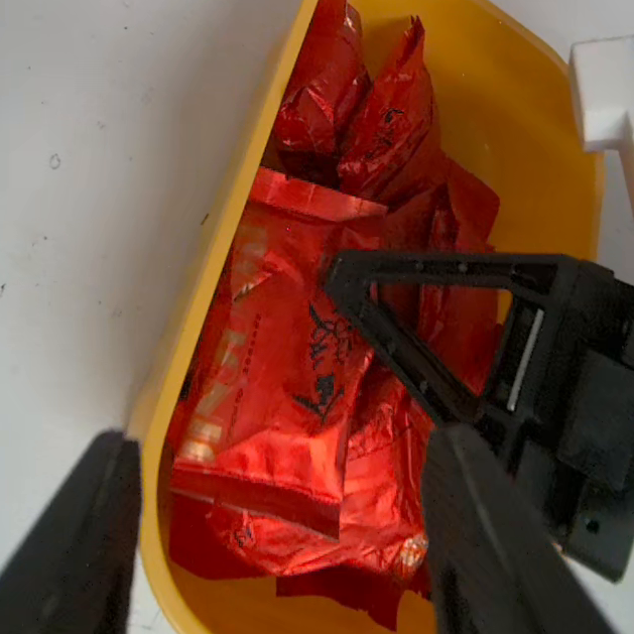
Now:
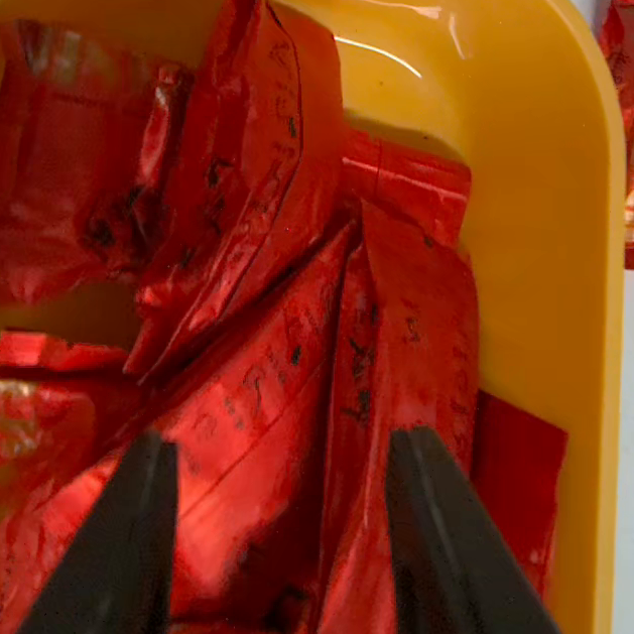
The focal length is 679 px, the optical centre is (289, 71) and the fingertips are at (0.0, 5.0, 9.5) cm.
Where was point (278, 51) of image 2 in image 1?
[426, 71]
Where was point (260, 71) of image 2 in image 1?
[420, 72]
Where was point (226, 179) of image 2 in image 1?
[396, 119]
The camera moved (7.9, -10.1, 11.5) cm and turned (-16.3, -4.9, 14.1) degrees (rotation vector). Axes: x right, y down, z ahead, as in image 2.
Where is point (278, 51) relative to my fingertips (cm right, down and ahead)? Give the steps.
Match in image 1: (426, 71)
Lens distortion: small
With the camera's turn undone = (426, 71) rotated by (16.3, 4.9, -14.1) degrees = (467, -172)
Shift in y = -172 - 51 = -223 px
Pixels from centre = -172 - 71 = -243 px
Depth = (focal length * move down - pixels from centre * move ahead) / shift = (679 * (-10.1) - (-243) * 11.5) / (-223) = (-6857.9 - (-2794.5)) / (-223) = -4063.4 / (-223) = 18.2 cm
Right of the camera = (x - centre x) * depth / focal length = (278 - 289) * 18.2 / 679 = -0.3 cm
Down from the camera = (y - centre y) * depth / focal length = (51 - 71) * 18.2 / 679 = -0.5 cm
Offset = (right, down, depth) - fingertips = (-0.3, -0.5, 18.2) - (0.0, 5.0, 9.5) = (-0.3, -5.5, 8.7) cm
Would the fingertips close on that exact spot? no
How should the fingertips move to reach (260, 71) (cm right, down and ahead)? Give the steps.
Match in image 1: (420, 72)
Lens distortion: small
With the camera's turn undone = (420, 72) rotated by (16.3, 4.9, -14.1) degrees = (460, -169)
Shift in y = -169 - 71 = -240 px
Pixels from centre = -169 - 71 = -240 px
Depth = (focal length * move down - pixels from centre * move ahead) / shift = (679 * (-10.1) - (-240) * 11.5) / (-240) = (-6857.9 - (-2760)) / (-240) = -4097.9 / (-240) = 17.1 cm
Right of the camera = (x - centre x) * depth / focal length = (260 - 289) * 17.1 / 679 = -0.7 cm
Down from the camera = (y - centre y) * depth / focal length = (71 - 71) * 17.1 / 679 = 0.0 cm
Offset = (right, down, depth) - fingertips = (-0.7, 0.0, 17.1) - (0.0, 5.0, 9.5) = (-0.7, -5.0, 7.6) cm
Would the fingertips close on that exact spot? no
